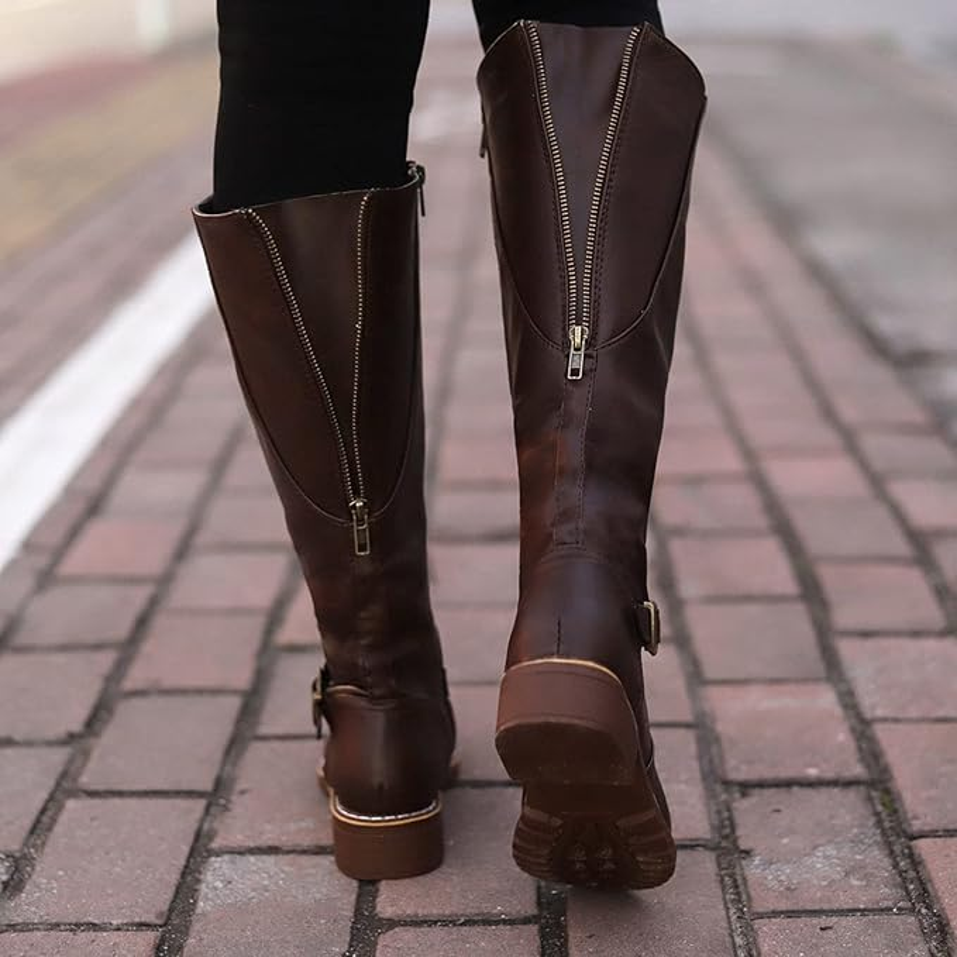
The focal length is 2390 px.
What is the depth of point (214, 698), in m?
1.71
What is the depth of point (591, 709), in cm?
125.7
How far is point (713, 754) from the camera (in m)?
1.61
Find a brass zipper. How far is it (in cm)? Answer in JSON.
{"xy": [557, 167], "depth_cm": 133.8}
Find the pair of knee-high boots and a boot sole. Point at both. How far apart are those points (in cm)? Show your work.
Pair of knee-high boots: at (570, 451), depth: about 133.1 cm
Boot sole: at (579, 777), depth: about 126.3 cm
Difference in the image plane: about 17.3 cm
Depth difference = 133.1 - 126.3 = 6.8 cm
Distance = sqrt(difference in the image plane^2 + depth difference^2) = sqrt(17.3^2 + 6.8^2) = 18.6 cm
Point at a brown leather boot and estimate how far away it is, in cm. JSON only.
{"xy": [584, 423], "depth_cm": 133.2}
